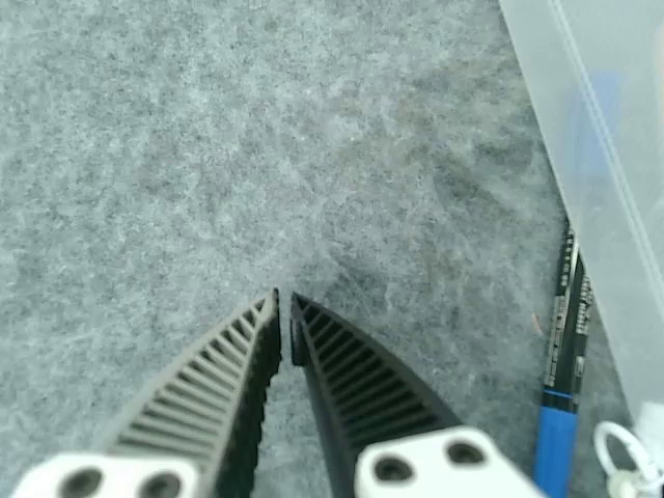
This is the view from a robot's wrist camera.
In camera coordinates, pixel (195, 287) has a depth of 16.2 centimetres.
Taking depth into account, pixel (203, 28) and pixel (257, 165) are 6.0 centimetres apart.
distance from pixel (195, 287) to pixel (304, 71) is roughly 9.0 centimetres
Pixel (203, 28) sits 18.1 centimetres from the camera.
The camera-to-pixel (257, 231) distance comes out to 16.6 centimetres.
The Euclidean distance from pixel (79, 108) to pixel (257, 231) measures 8.2 centimetres.
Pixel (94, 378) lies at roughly 15.5 centimetres from the camera.
